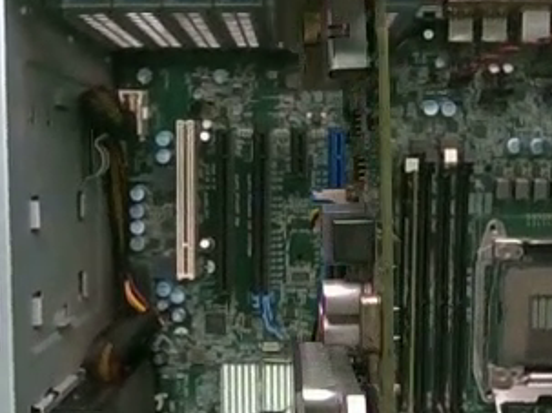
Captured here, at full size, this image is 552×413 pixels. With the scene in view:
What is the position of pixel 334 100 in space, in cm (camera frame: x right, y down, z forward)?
(3.2, -5.8, 39.4)

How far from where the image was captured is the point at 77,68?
0.34m

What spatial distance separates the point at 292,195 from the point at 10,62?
180mm

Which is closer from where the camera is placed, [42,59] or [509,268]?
[42,59]

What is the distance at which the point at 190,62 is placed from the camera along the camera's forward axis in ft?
1.30

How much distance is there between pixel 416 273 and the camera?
0.40 metres

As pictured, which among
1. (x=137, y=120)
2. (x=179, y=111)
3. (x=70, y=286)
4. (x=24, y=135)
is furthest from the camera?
(x=179, y=111)

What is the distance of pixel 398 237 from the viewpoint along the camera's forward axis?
394mm

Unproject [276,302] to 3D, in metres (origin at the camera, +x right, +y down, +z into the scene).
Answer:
(0.000, 0.054, 0.400)

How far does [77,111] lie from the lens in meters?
0.34

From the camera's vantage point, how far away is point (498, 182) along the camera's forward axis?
38.9cm

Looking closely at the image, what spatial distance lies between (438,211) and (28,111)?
221 mm

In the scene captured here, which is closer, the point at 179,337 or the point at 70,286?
the point at 70,286

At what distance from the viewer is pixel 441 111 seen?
1.273ft

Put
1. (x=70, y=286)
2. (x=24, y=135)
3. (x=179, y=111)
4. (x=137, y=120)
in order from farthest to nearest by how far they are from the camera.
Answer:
(x=179, y=111) > (x=137, y=120) > (x=70, y=286) > (x=24, y=135)

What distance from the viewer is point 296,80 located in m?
0.40

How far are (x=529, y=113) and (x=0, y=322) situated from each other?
0.945 feet

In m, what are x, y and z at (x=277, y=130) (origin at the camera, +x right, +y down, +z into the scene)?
(0.001, -0.042, 0.397)

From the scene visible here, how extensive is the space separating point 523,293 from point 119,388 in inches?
8.77

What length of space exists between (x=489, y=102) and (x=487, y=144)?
0.075 feet

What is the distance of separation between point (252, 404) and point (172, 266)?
0.09 meters

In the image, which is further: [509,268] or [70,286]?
[509,268]

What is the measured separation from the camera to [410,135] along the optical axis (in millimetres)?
394
